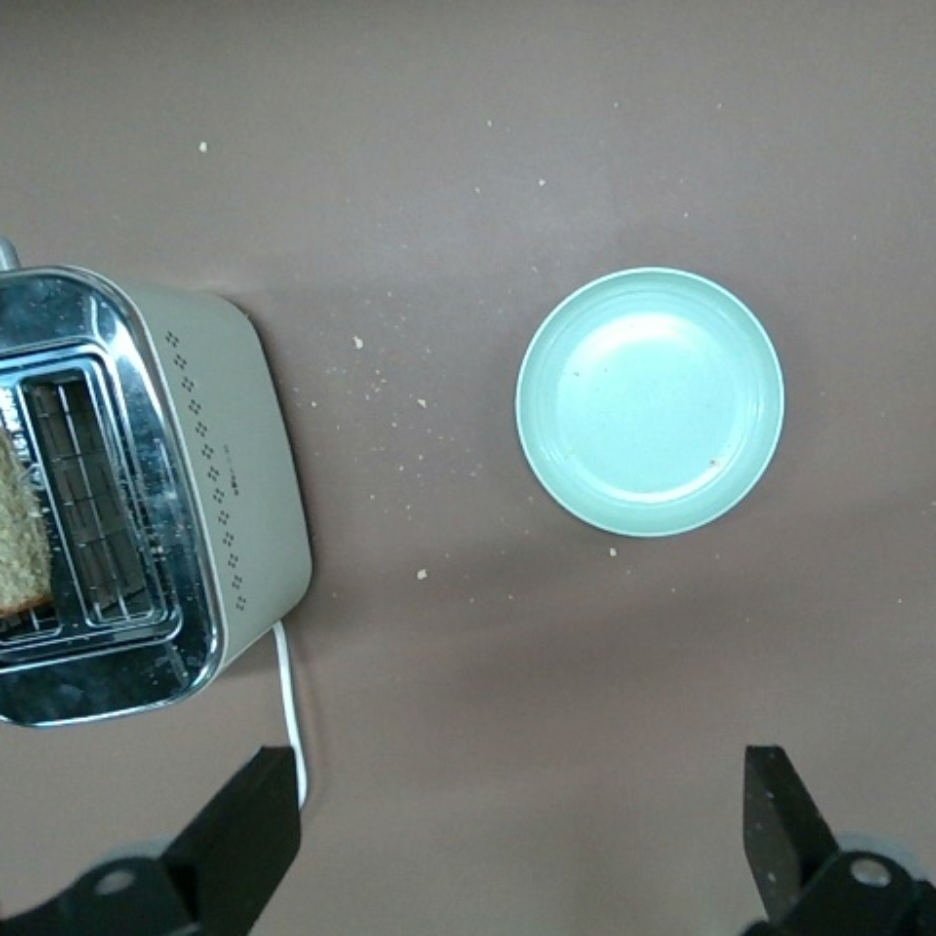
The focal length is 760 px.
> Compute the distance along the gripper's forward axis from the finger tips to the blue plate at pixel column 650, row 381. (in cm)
approx. 41.8 centimetres
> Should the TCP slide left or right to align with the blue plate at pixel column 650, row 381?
right
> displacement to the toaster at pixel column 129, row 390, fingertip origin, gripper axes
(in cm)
22.3 centimetres to the left, 8.7 centimetres up, 23.9 centimetres forward
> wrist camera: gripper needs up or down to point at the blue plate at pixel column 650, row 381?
up
